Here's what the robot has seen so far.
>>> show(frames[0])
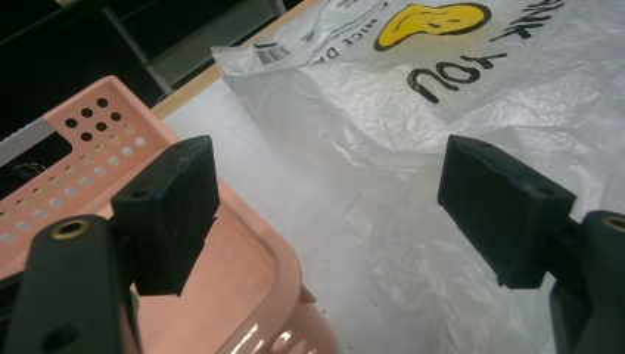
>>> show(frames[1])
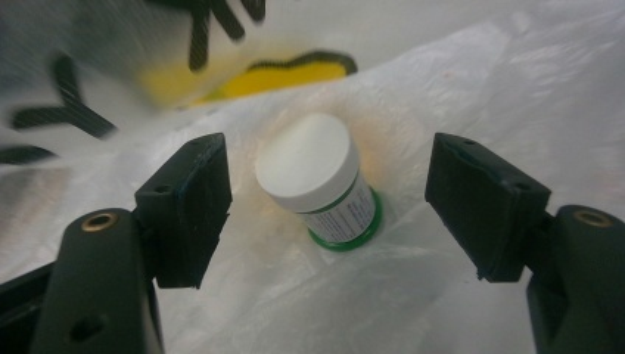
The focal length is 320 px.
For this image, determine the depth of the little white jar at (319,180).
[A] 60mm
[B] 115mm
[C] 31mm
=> B
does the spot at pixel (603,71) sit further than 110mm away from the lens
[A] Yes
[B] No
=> A
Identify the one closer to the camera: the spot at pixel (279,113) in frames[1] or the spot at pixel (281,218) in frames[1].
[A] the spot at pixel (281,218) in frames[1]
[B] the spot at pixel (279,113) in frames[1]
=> A
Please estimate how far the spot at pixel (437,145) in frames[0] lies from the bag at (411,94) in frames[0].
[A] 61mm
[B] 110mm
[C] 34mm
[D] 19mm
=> A
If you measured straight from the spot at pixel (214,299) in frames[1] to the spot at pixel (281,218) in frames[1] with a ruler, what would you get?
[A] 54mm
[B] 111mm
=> A
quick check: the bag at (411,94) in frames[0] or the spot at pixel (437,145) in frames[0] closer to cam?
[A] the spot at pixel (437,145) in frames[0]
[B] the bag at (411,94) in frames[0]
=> A
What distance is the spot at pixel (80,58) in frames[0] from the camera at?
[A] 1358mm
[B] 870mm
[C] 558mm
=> A
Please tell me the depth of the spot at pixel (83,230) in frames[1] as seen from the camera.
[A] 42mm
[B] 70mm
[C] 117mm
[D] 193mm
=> B
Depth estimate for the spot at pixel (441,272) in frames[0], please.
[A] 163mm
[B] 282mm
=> A
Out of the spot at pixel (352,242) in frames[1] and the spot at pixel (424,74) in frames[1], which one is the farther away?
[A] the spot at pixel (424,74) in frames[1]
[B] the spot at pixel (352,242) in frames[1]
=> A
